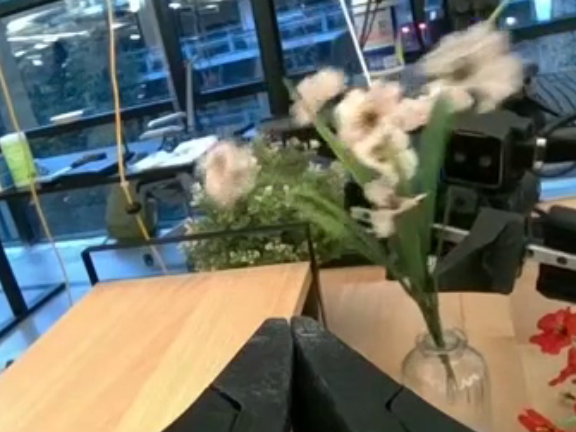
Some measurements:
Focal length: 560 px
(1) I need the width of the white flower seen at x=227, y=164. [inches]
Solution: approximately 2.5 inches
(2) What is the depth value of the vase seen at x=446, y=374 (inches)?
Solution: approximately 15.7 inches
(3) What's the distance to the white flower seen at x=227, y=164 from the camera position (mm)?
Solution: approximately 558 millimeters
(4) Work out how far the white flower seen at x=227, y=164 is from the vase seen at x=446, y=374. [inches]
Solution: approximately 11.3 inches
